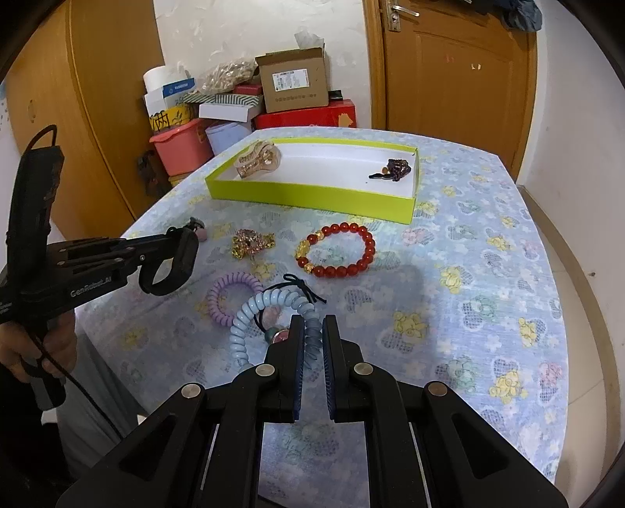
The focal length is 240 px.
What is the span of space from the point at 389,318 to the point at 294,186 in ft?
0.56

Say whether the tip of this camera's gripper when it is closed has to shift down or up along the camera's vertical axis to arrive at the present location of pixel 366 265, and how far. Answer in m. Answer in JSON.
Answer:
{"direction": "up", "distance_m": 0.033}

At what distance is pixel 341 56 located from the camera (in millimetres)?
724

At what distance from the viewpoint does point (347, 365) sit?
7.9 centimetres

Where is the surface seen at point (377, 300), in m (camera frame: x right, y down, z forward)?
(0.052, 0.030, 0.182)

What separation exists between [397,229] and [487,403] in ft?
0.60

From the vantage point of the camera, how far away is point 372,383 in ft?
0.22

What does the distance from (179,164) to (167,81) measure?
390 mm

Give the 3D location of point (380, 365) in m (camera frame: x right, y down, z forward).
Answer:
(0.047, 0.069, 0.147)

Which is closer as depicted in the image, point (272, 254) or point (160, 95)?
point (272, 254)

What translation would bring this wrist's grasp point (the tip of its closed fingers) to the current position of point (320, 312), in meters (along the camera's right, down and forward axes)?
(0.006, 0.002, 0.052)

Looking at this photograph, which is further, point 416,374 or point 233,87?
point 233,87

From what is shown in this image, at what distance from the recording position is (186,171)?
2.852ft

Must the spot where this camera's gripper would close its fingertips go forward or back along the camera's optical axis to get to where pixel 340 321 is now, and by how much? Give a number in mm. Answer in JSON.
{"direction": "forward", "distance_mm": 45}

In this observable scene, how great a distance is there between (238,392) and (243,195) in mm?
274

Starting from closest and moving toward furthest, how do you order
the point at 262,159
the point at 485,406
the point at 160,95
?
the point at 485,406, the point at 262,159, the point at 160,95

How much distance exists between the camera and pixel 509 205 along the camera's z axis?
0.803 feet

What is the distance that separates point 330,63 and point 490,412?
1.14 meters

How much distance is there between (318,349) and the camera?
0.12 m

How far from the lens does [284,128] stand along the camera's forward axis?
0.53m

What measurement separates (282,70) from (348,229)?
812 mm

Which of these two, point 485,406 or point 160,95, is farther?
point 160,95

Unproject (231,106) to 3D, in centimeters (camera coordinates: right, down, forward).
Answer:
(-28.7, -56.1, 70.3)

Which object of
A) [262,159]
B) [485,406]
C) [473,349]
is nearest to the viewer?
[485,406]

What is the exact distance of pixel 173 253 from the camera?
19.1cm

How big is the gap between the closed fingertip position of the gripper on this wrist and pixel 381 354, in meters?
0.06

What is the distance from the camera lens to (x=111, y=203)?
63.1cm
